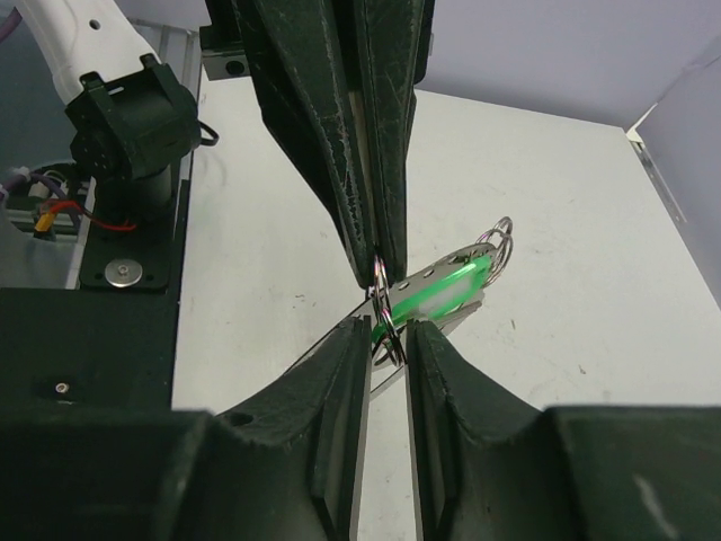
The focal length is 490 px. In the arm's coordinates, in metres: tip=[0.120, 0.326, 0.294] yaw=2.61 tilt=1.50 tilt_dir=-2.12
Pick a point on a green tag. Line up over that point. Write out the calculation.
Green tag: pixel (432, 303)
Going straight down, the gripper lands at: (387, 329)
Gap right in the image ~ 0.016 m
Gap up in the image ~ 0.013 m
Image right, in the arm's axes = (cos(yaw), sin(yaw)) = (cos(2.61), sin(2.61)) = (-0.862, 0.507)
Image up, in the arm's axes = (-sin(yaw), cos(yaw)) = (-0.507, -0.862)
Move = gap right * image right + gap up * image up = 0.016 * (-0.862, 0.507) + 0.013 * (-0.507, -0.862) = (-0.020, -0.003) m
Goal = tip + move = (0.120, 0.326) + (-0.020, -0.003) = (0.100, 0.323) m
Length of the move = sqrt((-0.020)**2 + (-0.003)**2) = 0.02022 m
Already lined up (within 0.02 m)? 0.02022 >= 0.02, so no
